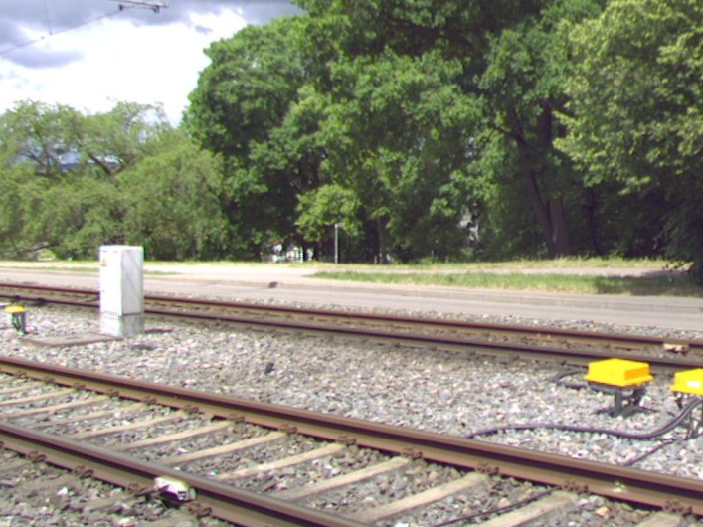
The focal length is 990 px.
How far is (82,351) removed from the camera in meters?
12.5

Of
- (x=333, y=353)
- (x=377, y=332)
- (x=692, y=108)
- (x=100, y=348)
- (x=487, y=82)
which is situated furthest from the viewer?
(x=487, y=82)

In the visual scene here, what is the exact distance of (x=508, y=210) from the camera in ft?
150

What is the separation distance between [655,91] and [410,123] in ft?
53.4

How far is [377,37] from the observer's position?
30.9 meters

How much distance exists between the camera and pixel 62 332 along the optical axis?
15.1 metres

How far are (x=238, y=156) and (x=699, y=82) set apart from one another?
50419mm

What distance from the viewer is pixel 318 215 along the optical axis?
62918 mm

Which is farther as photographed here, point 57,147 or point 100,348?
point 57,147

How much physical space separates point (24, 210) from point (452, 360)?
165 feet

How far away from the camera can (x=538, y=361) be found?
10.0m

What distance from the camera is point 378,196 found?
2415 inches

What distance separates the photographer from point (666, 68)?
18230 mm

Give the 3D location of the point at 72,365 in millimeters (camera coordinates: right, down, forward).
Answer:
(-3002, 1069, 11484)

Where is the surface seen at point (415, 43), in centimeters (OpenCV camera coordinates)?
(235, -779, 3589)

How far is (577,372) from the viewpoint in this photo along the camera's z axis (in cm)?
951

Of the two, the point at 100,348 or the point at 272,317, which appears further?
the point at 272,317

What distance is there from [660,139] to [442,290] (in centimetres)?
736

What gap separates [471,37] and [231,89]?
92.4 ft

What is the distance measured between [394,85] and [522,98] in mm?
4009

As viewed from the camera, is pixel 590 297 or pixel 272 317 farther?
pixel 590 297

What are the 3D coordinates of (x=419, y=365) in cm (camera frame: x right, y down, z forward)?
(71, 102, 1020)

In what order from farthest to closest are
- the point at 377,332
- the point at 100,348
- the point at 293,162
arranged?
1. the point at 293,162
2. the point at 377,332
3. the point at 100,348
